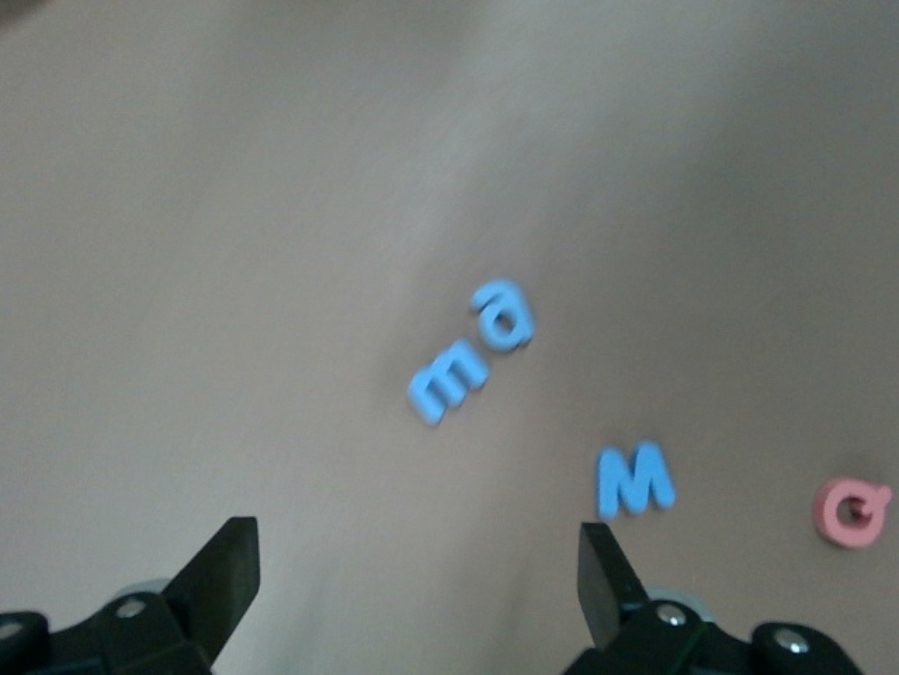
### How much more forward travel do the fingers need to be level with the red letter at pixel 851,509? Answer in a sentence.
Looking down the gripper's axis, the fingertips are behind the red letter at pixel 851,509 by 11.1 cm.

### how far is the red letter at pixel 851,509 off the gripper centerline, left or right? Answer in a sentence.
For the fingers to line up with the red letter at pixel 851,509, the hand should shift 21.5 cm right.

